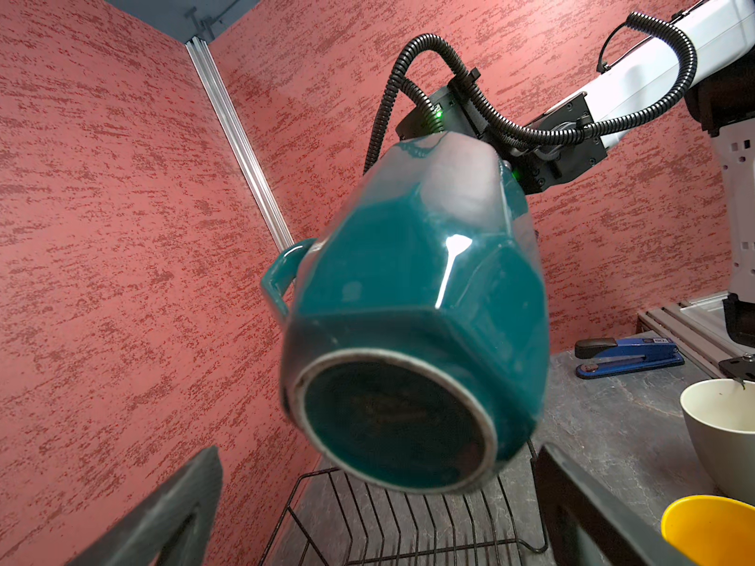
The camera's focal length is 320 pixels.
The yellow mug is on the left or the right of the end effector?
Right.

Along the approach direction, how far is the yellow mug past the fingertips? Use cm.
8.6 cm.

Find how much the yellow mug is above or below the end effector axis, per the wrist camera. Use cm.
20.9 cm down.

